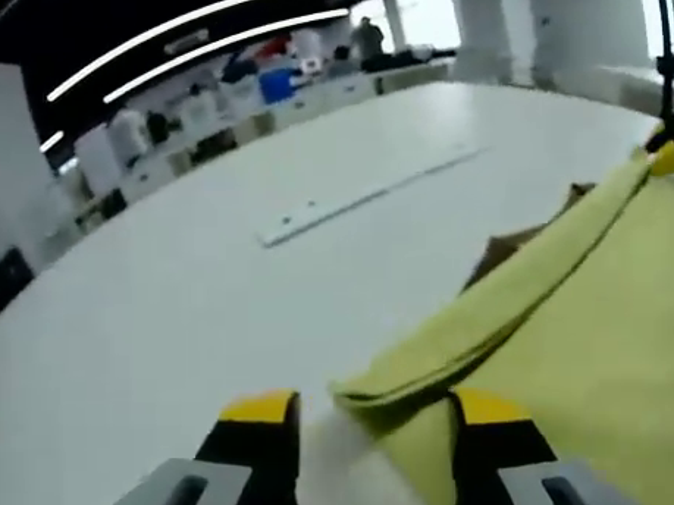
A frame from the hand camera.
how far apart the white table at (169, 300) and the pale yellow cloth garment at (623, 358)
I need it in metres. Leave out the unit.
0.332

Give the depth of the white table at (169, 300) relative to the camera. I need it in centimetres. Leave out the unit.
25.8

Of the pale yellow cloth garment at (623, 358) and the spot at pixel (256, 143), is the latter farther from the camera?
yes

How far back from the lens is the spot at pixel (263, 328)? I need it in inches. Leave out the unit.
7.6

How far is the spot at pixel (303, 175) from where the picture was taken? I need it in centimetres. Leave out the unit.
41.6

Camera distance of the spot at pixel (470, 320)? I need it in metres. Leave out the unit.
0.130

